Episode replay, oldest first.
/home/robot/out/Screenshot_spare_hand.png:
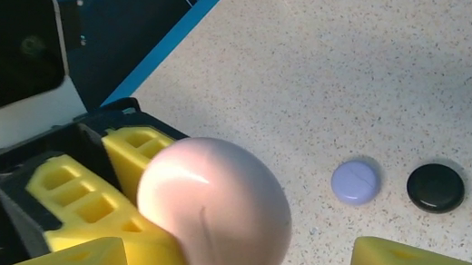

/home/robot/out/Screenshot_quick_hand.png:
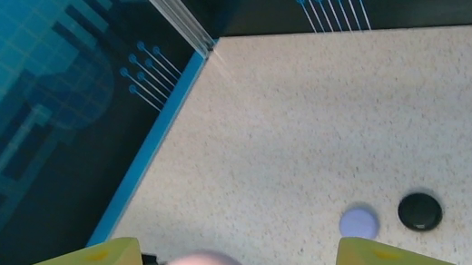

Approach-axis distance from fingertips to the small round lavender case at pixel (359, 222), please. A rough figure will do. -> 29 cm.
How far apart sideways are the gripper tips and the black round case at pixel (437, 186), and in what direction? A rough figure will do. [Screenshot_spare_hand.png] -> Right 19 cm.
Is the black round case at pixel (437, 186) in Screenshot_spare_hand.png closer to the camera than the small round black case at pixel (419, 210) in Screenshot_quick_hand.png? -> Yes.
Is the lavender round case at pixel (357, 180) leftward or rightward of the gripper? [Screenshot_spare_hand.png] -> Right.
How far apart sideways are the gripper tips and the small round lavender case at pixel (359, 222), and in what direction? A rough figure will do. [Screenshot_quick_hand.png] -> Right 16 cm.
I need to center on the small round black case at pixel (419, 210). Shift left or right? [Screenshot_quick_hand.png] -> Right.
